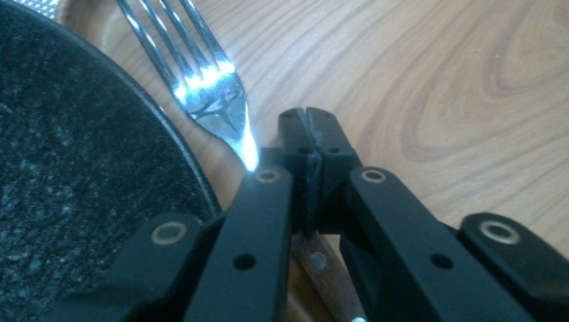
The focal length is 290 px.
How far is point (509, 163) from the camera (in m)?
0.12
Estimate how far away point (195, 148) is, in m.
0.10
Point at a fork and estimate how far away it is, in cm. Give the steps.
Location: (205, 89)
Edges: (172, 93), (227, 59)
Apparent size = √((227 − 172)² + (93 − 59)²) = 65 px
Actual size ≈ 2.3 cm
Distance from the camera = focal length × actual size / apparent size = 290 × 2.3 / 65 = 10.3 cm
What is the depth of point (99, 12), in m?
0.10
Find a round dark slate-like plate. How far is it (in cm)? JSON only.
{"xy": [99, 168], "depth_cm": 8.7}
